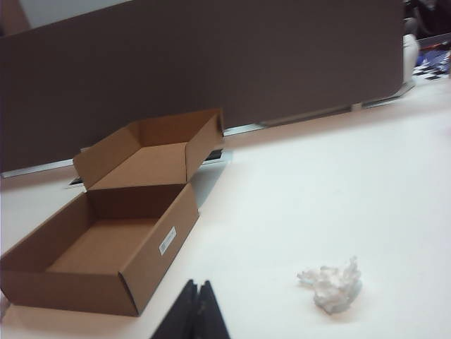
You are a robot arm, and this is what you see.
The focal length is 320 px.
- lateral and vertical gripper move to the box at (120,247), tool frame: left 6 inches, then down 10 inches
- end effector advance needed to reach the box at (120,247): 11 inches
